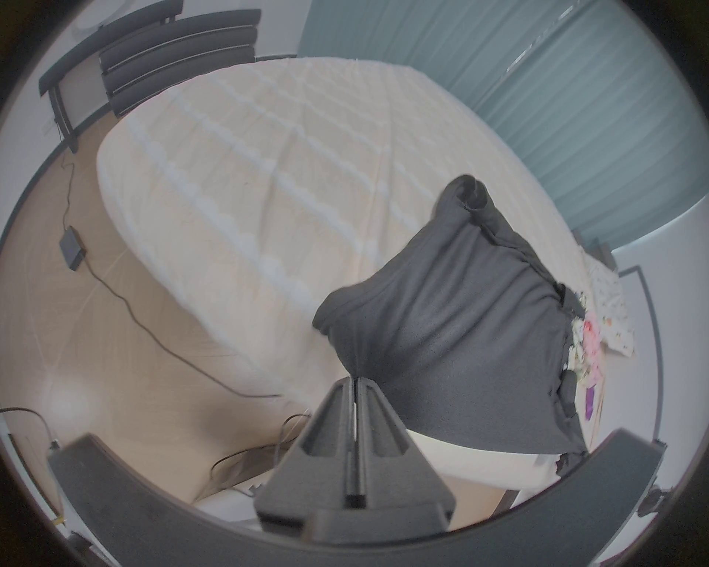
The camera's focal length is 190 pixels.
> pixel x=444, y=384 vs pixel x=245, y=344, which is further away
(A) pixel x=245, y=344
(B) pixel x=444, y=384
B
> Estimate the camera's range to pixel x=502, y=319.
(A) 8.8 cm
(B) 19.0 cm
B
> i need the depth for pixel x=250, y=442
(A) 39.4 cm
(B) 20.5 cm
A
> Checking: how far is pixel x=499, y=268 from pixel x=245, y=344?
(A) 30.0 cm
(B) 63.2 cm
A
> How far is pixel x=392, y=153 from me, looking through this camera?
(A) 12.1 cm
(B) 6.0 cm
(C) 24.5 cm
C
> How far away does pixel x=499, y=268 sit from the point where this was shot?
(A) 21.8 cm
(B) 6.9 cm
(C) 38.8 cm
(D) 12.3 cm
A
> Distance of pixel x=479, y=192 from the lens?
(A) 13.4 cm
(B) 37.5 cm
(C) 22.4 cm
C
